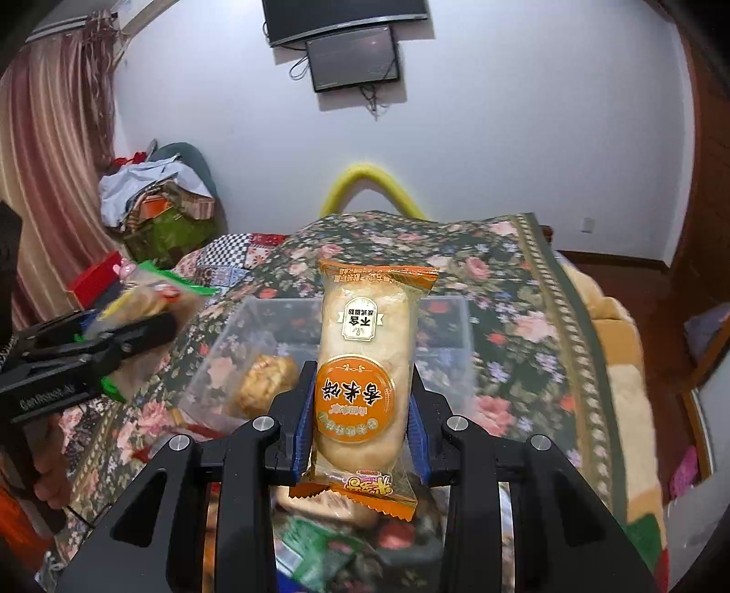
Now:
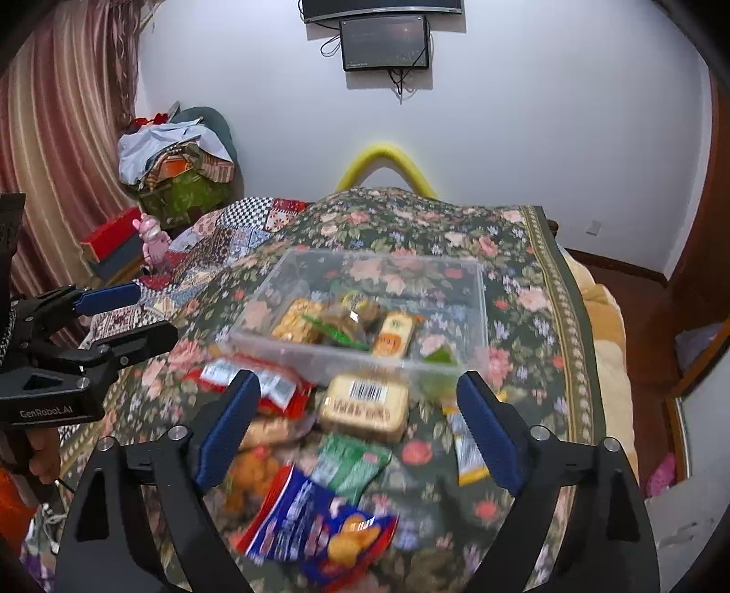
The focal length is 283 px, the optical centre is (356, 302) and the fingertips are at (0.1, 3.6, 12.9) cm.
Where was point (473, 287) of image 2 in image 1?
[460, 323]
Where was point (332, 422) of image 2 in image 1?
[291, 508]
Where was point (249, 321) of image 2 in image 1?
[215, 380]
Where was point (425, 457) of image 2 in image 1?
[407, 541]
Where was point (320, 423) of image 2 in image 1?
[282, 506]
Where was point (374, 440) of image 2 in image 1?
[344, 525]
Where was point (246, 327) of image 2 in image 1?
[211, 387]
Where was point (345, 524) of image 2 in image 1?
out of view
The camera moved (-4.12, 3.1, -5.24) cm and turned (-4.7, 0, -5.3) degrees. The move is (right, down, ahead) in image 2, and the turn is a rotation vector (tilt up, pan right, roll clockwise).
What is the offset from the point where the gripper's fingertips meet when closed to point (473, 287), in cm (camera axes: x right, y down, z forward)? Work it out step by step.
Same point in image 1: (460, 323)
Lens distortion: too large to triangulate
Estimated depth ≈ 31.5 cm
Right of the camera ≈ 13.8 cm
Down from the camera ≈ -1.8 cm
Offset = (right, down, depth) - fingertips = (13.8, -1.8, 31.5) - (0.1, 3.6, 12.9) = (13.7, -5.4, 18.6) cm
Would closing now pinch that exact spot? no
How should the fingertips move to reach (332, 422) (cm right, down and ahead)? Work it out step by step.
Same point in image 1: (291, 508)
Lens distortion: too large to triangulate
Estimated depth ≈ 23.4 cm
Right of the camera ≈ -2.2 cm
Down from the camera ≈ 10.6 cm
Offset = (right, down, depth) - fingertips = (-2.2, 10.6, 23.4) - (0.1, 3.6, 12.9) = (-2.3, 7.0, 10.5) cm
Would closing now pinch that exact spot? no
